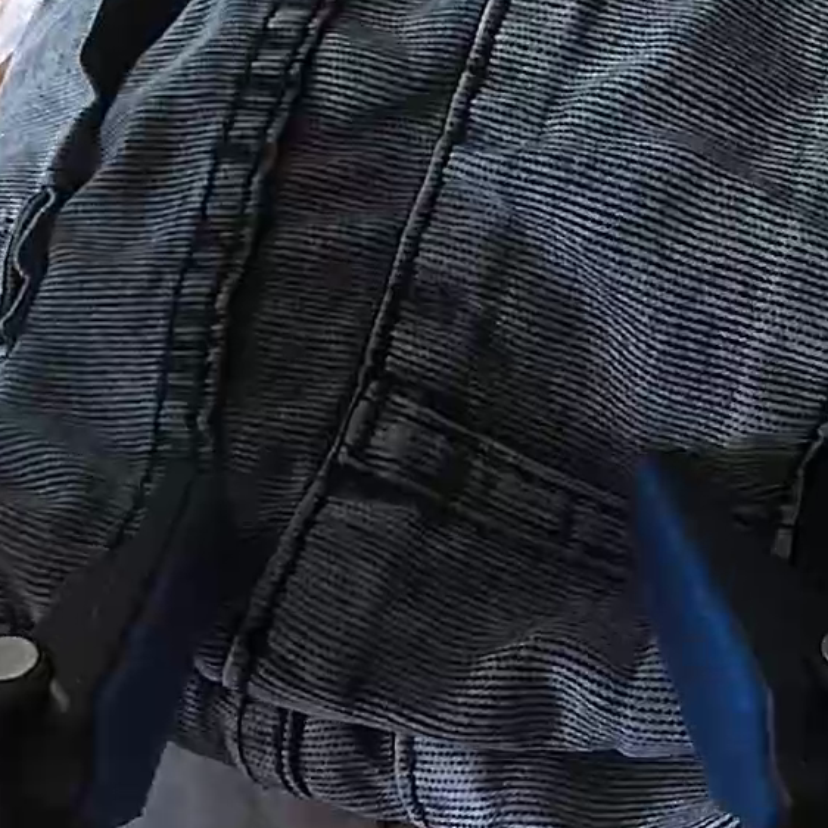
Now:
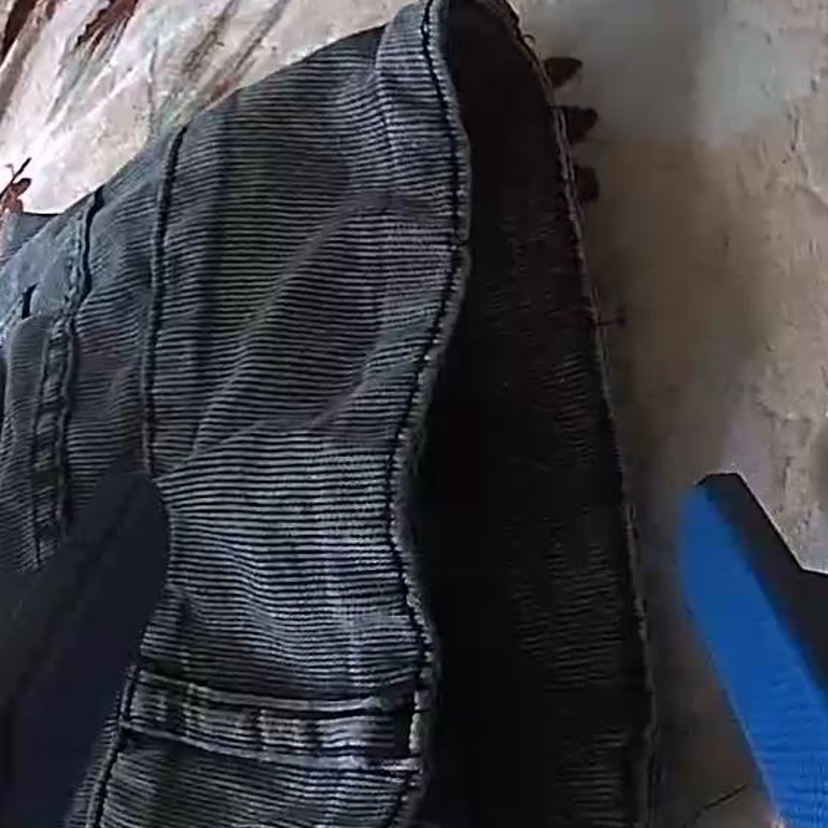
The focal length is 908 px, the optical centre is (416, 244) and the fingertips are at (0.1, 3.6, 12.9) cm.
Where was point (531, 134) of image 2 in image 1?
out of view
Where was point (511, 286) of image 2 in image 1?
out of view
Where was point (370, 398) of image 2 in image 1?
out of view
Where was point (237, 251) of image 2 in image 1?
out of view
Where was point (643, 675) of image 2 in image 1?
out of view
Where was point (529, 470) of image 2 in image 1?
out of view
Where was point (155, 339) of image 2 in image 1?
out of view
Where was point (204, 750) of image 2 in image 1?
[480, 525]
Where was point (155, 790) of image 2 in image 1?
[388, 560]
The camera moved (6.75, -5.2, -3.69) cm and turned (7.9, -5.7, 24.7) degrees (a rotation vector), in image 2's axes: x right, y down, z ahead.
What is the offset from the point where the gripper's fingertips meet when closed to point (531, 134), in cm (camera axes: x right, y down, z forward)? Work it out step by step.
In image 1: out of view, so can't triangulate
Estimated depth ≈ 17.2 cm
Right of the camera = (x − centre x) × depth ÷ focal length = (531 − 416) × 17.2 ÷ 908 = 2.2 cm
Down from the camera = (y − centre y) × depth ÷ focal length = (134 − 244) × 17.2 ÷ 908 = -2.1 cm
Offset = (right, down, depth) − fingertips = (2.2, -2.1, 17.2) − (0.1, 3.6, 12.9) = (2.1, -5.7, 4.3) cm
Between the fingers? no
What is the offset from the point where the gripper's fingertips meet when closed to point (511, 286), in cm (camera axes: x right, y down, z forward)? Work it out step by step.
In image 1: out of view, so can't triangulate
Estimated depth ≈ 15.8 cm
Right of the camera = (x − centre x) × depth ÷ focal length = (511 − 416) × 15.8 ÷ 908 = 1.7 cm
Down from the camera = (y − centre y) × depth ÷ focal length = (286 − 244) × 15.8 ÷ 908 = 0.7 cm
Offset = (right, down, depth) − fingertips = (1.7, 0.7, 15.8) − (0.1, 3.6, 12.9) = (1.6, -2.9, 2.9) cm
Between the fingers? no
